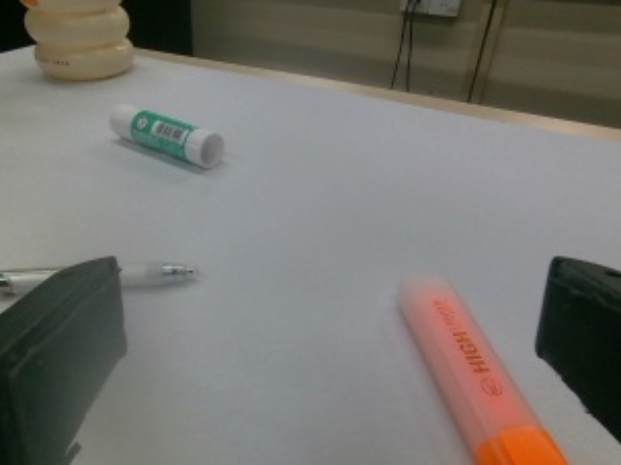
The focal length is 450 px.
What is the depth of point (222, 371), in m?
0.17
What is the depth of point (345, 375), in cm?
17.1
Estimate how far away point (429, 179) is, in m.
0.30
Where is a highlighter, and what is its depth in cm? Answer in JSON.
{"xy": [480, 375], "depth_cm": 15.4}
